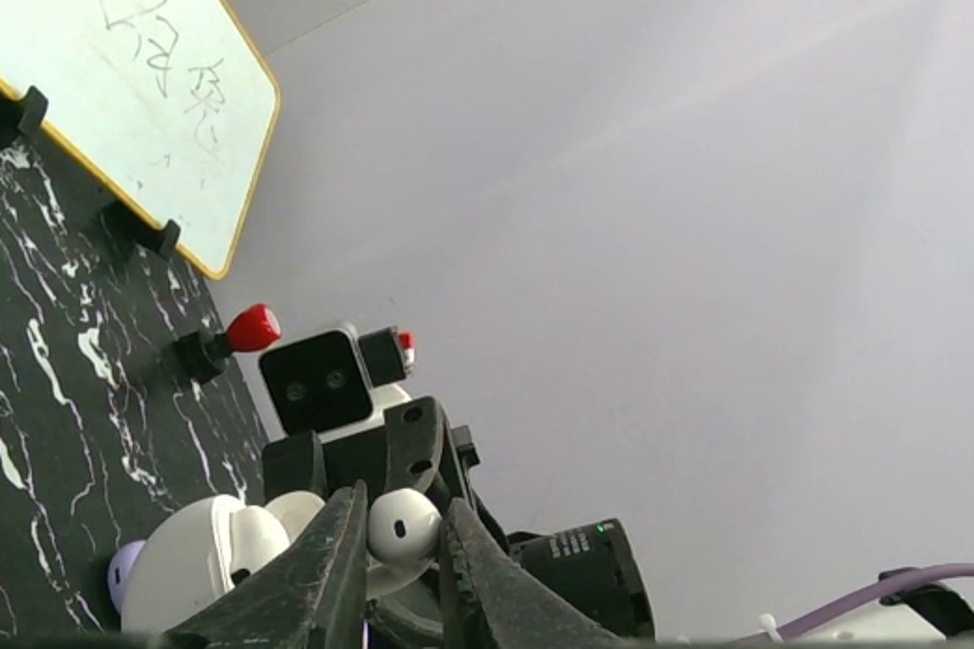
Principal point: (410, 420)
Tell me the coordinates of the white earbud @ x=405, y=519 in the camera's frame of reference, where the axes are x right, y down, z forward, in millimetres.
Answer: (-1, 17, 129)
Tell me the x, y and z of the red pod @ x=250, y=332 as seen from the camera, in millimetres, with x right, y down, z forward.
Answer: (-123, -68, 565)
